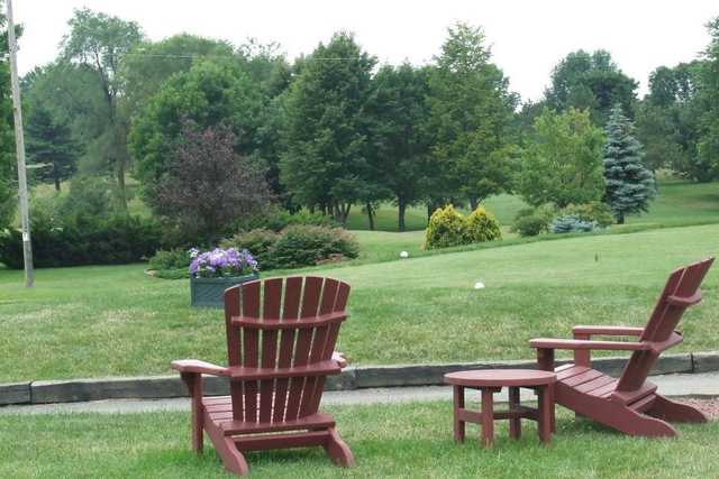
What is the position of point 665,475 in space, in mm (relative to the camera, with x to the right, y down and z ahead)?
(1640, 1264, 5762)

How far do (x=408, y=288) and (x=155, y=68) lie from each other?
65819mm

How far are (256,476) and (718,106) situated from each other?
6861cm

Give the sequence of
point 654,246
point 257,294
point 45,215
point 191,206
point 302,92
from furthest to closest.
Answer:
point 302,92 → point 45,215 → point 191,206 → point 654,246 → point 257,294

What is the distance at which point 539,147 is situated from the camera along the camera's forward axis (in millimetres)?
62000

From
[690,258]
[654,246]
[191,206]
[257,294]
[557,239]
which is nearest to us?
[257,294]

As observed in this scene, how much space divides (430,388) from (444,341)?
1.29 meters

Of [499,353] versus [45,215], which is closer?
[499,353]

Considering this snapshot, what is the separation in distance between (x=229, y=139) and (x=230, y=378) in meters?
36.7

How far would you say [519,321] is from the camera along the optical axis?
12477 millimetres

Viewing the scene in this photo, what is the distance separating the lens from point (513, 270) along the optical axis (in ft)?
60.2

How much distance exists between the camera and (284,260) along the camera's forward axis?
113ft

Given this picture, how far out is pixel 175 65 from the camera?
260ft

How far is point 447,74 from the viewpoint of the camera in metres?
67.9

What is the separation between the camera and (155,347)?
11.9 m

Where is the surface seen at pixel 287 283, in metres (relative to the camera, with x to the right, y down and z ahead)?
(-0.43, 0.26, 6.34)

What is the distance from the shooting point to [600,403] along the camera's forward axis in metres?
7.18

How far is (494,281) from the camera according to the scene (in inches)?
651

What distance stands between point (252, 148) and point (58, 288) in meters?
42.7

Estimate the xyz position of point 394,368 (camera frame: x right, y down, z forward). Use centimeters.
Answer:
(35, 128, 1067)

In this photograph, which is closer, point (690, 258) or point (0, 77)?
point (690, 258)

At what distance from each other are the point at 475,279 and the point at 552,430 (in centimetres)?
972

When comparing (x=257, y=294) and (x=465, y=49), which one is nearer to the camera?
(x=257, y=294)
